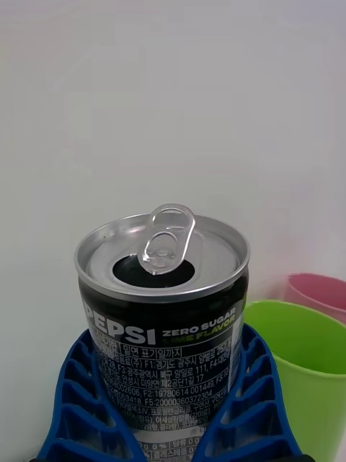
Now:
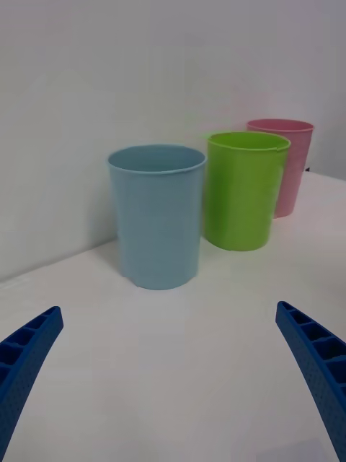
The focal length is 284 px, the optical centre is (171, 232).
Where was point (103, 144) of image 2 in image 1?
[81, 310]
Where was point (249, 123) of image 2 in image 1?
[290, 279]
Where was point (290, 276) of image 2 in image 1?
out of view
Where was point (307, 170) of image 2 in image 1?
out of view
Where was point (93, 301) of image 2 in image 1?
out of view
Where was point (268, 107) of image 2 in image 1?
[311, 259]
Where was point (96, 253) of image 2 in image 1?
out of view
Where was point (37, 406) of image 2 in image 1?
out of view
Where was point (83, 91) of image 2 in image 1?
[63, 239]
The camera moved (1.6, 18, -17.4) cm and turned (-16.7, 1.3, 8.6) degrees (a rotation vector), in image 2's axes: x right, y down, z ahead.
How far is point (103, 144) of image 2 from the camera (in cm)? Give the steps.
In image 1: (81, 310)
Lens distortion: small
Corrected for the turn = (81, 310) rotated by (16.7, -1.3, -8.6) degrees = (84, 238)
Shift in y = 238 − 144 = 94 px
Pixels from centre = 238 − 232 = 6 px
Depth = (focal length × move down − pixels from centre × move ahead) / shift = (284 × 18 − 6 × (-17.4)) / 94 = (5112 − (-104.4)) / 94 = 5216.4 / 94 = 55.5 cm
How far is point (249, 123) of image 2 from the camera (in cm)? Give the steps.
In image 1: (290, 279)
Lens distortion: small
Corrected for the turn = (290, 279) rotated by (16.7, -1.3, -8.6) degrees = (282, 178)
Shift in y = 178 − 123 = 55 px
Pixels from centre = 178 − 232 = -54 px
Depth = (focal length × move down − pixels from centre × move ahead) / shift = (284 × 18 − (-54) × (-17.4)) / 55 = (5112 − 939.6) / 55 = 4172.4 / 55 = 75.9 cm
